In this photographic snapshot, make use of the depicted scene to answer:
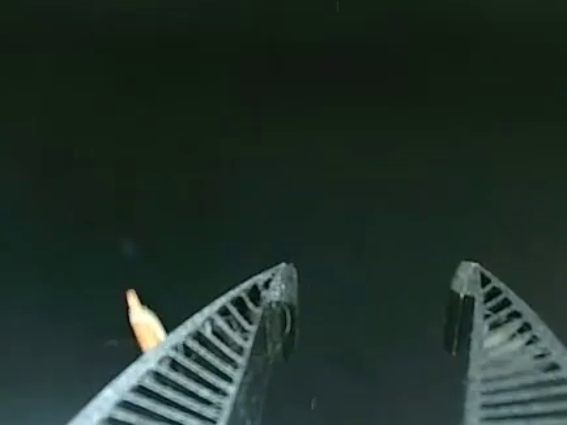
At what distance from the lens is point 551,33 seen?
38.6 centimetres

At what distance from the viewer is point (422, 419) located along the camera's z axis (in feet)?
0.990

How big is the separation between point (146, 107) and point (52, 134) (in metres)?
0.068

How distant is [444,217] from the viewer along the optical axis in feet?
1.129

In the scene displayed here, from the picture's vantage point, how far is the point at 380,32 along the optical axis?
41.6 centimetres

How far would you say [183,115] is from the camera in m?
0.415

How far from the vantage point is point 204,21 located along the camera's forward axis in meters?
0.451

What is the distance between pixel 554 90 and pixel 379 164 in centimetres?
12.4

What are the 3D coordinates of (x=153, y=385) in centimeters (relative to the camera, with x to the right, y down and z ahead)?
(-2.1, 2.8, 9.9)

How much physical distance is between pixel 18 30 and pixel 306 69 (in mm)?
239

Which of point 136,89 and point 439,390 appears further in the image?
point 136,89

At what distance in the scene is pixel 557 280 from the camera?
0.315 m

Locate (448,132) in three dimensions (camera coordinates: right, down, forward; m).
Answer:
(0.106, -0.051, 0.370)

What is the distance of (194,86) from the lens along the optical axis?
425mm

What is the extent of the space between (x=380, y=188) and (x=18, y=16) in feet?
1.094

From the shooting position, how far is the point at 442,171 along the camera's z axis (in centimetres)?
35.8

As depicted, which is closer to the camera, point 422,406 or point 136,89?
point 422,406

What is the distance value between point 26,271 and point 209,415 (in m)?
0.327

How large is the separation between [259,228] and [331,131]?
81 millimetres

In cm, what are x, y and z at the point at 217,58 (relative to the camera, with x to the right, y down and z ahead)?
(-4.8, -11.2, 43.3)
